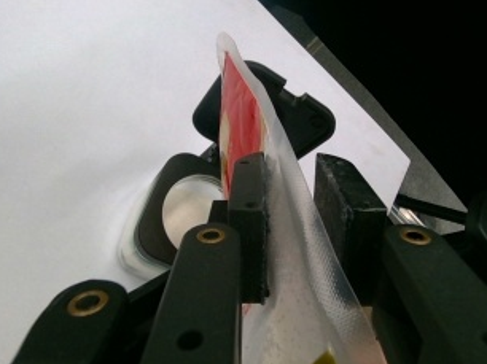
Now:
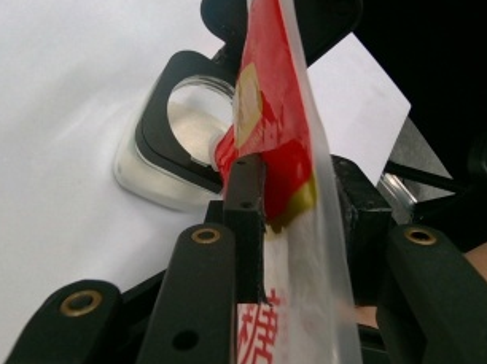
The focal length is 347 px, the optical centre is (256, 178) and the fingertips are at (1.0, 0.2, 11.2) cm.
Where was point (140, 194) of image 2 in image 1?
[143, 278]
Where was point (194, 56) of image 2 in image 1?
[189, 158]
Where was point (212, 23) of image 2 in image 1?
[202, 127]
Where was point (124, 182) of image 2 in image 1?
[127, 267]
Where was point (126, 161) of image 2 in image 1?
[128, 252]
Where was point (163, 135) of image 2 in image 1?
[156, 239]
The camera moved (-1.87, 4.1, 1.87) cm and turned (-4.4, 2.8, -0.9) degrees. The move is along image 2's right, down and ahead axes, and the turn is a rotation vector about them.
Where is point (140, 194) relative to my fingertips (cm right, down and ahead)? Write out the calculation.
Same point in image 1: (143, 278)
Lens distortion: small
With the camera's turn undone = (143, 278) rotated by (4.4, -2.8, 0.9) degrees = (125, 249)
Shift in y = 249 - 194 = 55 px
Pixels from centre = 249 - 178 = 71 px
Depth = (focal length · move down - pixels from centre · move ahead) / shift = (347 · 4.1 - 71 · 1.87) / 55 = (1422.7 - 132.77) / 55 = 1289.93 / 55 = 23.5 cm
Right of the camera = (x - centre x) · depth / focal length = (140 - 256) · 23.5 / 347 = -7.9 cm
Down from the camera = (y - centre y) · depth / focal length = (194 - 178) · 23.5 / 347 = 1.1 cm
From the fingertips = (right, down, depth) - fingertips = (-7.9, 1.1, 23.5) - (1.0, 0.2, 11.2) = (-8.9, 0.9, 12.3) cm
Between the fingers? no
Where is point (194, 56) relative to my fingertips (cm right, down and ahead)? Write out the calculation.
Same point in image 1: (189, 158)
Lens distortion: small
With the camera's turn undone = (189, 158) rotated by (4.4, -2.8, 0.9) degrees = (171, 130)
Shift in y = 130 - 56 = 74 px
Pixels from centre = 130 - 178 = -48 px
Depth = (focal length · move down - pixels from centre · move ahead) / shift = (347 · 4.1 - (-48) · 1.87) / 74 = (1422.7 - (-89.76)) / 74 = 1512.46 / 74 = 20.4 cm
Right of the camera = (x - centre x) · depth / focal length = (194 - 256) · 20.4 / 347 = -3.6 cm
Down from the camera = (y - centre y) · depth / focal length = (56 - 178) · 20.4 / 347 = -7.2 cm
From the fingertips = (right, down, depth) - fingertips = (-3.6, -7.2, 20.4) - (1.0, 0.2, 11.2) = (-4.6, -7.4, 9.2) cm
Between the fingers? no
